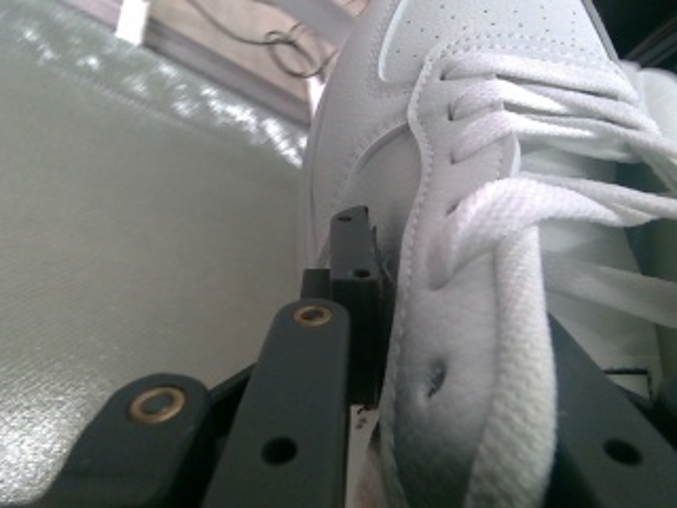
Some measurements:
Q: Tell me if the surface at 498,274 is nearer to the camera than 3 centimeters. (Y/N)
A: N
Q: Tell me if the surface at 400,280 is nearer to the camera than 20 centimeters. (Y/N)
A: Y
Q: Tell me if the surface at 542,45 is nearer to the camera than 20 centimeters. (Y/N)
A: Y
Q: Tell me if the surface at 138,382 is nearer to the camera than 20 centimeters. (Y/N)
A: Y
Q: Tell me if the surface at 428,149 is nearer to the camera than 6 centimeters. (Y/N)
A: N
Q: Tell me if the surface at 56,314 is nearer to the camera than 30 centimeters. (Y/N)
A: Y
